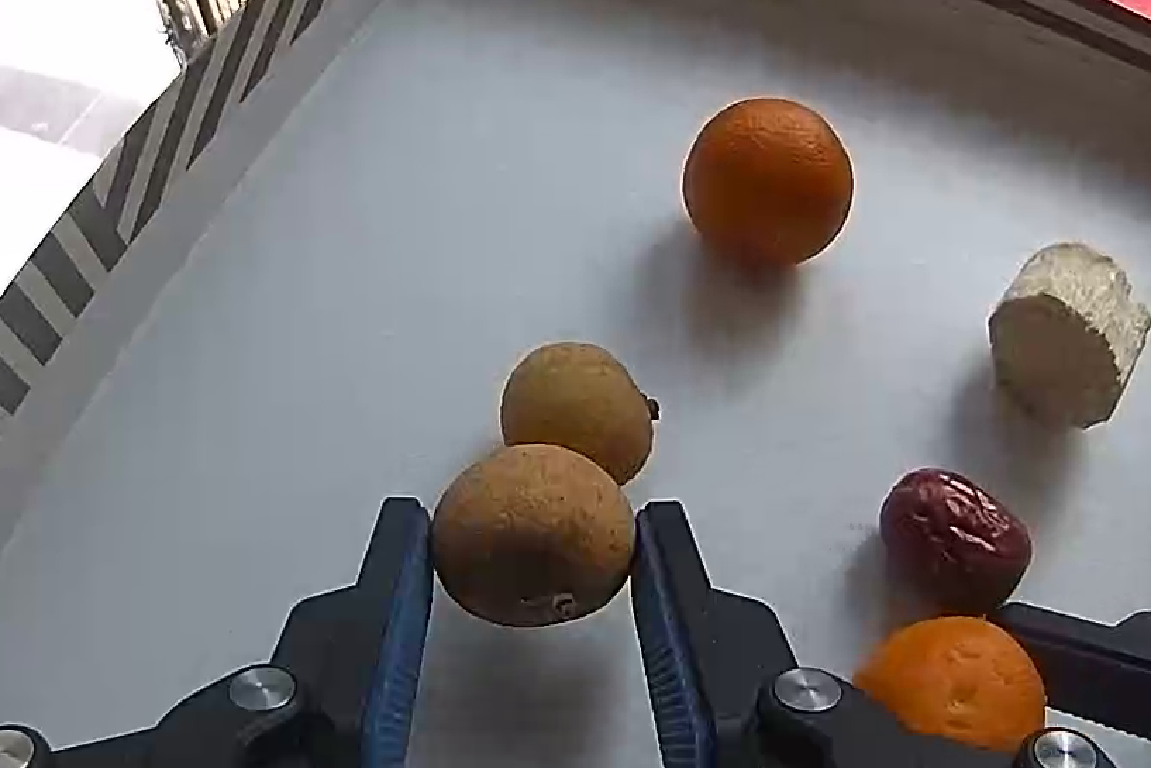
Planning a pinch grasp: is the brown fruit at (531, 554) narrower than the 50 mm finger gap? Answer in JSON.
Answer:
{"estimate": true}
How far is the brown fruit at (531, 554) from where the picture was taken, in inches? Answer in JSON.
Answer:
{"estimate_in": 4.3}
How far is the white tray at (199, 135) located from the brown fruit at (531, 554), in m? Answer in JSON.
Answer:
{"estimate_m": 0.110}
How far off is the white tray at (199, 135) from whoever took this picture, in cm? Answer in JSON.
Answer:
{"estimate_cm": 16.4}
